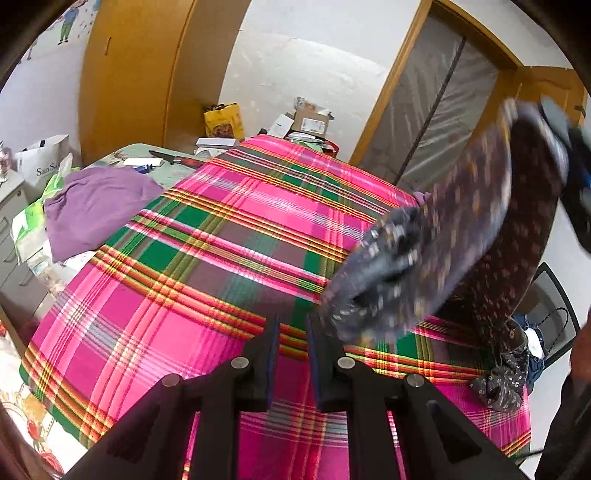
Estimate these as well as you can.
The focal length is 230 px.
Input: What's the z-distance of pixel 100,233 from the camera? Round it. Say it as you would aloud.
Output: Thirty centimetres
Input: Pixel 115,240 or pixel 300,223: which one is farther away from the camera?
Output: Pixel 300,223
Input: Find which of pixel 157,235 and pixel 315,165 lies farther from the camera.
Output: Pixel 315,165
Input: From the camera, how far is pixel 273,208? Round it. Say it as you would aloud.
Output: Thirty-three centimetres
